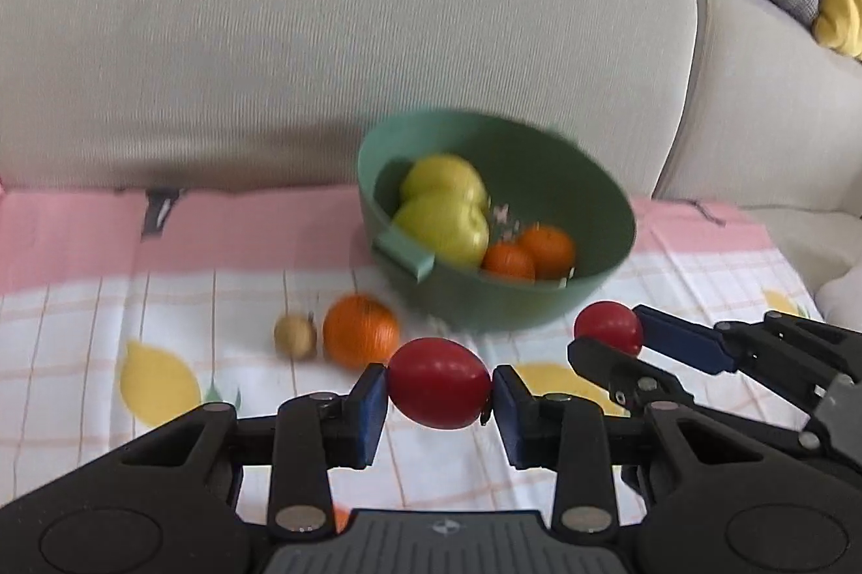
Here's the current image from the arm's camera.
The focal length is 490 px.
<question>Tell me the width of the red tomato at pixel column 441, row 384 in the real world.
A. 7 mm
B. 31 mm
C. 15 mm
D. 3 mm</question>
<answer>B.</answer>
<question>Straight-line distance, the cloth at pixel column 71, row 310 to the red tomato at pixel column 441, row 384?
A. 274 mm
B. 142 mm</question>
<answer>A.</answer>
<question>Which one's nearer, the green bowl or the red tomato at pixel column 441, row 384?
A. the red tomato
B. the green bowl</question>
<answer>A.</answer>
